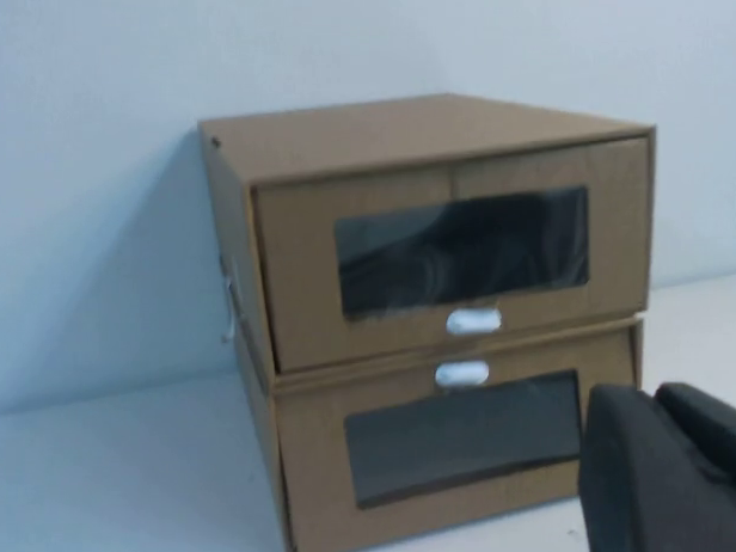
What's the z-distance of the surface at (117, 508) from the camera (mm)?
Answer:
615 mm
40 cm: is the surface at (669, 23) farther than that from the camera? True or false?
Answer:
true
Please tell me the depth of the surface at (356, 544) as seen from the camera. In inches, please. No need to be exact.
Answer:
21 in
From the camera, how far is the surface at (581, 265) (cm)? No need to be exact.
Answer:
52 cm
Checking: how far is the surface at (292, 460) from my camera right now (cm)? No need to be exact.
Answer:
50 cm
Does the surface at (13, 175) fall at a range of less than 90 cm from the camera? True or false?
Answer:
true
